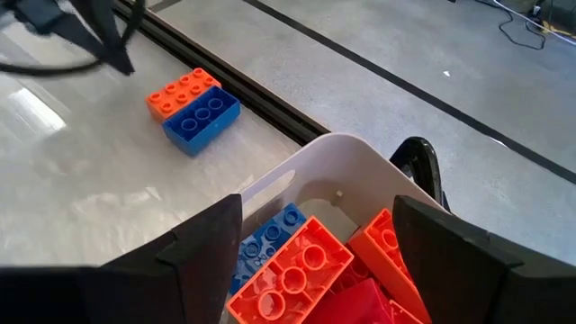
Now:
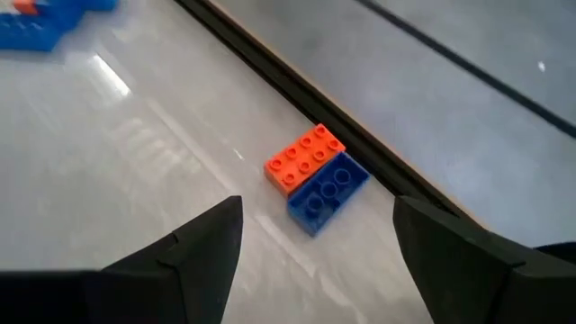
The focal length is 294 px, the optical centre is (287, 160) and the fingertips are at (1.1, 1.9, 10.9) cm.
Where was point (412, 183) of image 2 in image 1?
[283, 111]
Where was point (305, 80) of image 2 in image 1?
[189, 38]
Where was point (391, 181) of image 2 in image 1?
[268, 112]
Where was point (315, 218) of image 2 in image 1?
[189, 136]
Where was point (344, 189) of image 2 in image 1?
[216, 112]
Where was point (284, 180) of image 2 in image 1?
[162, 108]
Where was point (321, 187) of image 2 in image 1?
[195, 112]
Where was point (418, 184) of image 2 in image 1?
[288, 112]
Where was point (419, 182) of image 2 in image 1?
[289, 109]
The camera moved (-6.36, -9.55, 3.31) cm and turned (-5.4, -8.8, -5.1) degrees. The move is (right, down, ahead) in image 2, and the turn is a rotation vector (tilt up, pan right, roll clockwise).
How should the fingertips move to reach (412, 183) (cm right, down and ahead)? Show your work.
Same point in image 1: (283, 111)
Lens distortion: small
Corrected for the turn = (283, 111) rotated by (5.4, 8.8, 5.1) degrees = (335, 83)
Disparity in y = 83 - 183 = -100 px
Pixels from centre = 83 - 160 = -77 px
Depth = (focal length * move down - pixels from centre * move ahead) / disparity = (294 * (-9.55) - (-77) * 3.31) / (-100) = (-2807.7 - (-254.87)) / (-100) = -2552.83 / (-100) = 25.5 cm
Right of the camera = (x - centre x) * depth / focal length = (412 - 287) * 25.5 / 294 = 10.8 cm
Down from the camera = (y - centre y) * depth / focal length = (183 - 160) * 25.5 / 294 = 2.0 cm
Offset = (right, down, depth) - fingertips = (10.8, 2.0, 25.5) - (1.1, 1.9, 10.9) = (9.7, 0.1, 14.6) cm
Between the fingers? no
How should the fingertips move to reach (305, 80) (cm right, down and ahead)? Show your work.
Same point in image 1: (189, 38)
Lens distortion: small
Corrected for the turn = (189, 38) rotated by (5.4, 8.8, 5.1) degrees = (246, 3)
Disparity in y = 3 - 80 = -77 px
Pixels from centre = 3 - 160 = -157 px
Depth = (focal length * move down - pixels from centre * move ahead) / disparity = (294 * (-9.55) - (-157) * 3.31) / (-77) = (-2807.7 - (-519.67)) / (-77) = -2288.03 / (-77) = 29.7 cm
Right of the camera = (x - centre x) * depth / focal length = (305 - 287) * 29.7 / 294 = 1.8 cm
Down from the camera = (y - centre y) * depth / focal length = (80 - 160) * 29.7 / 294 = -8.1 cm
Offset = (right, down, depth) - fingertips = (1.8, -8.1, 29.7) - (1.1, 1.9, 10.9) = (0.7, -10.0, 18.8) cm
Between the fingers? no
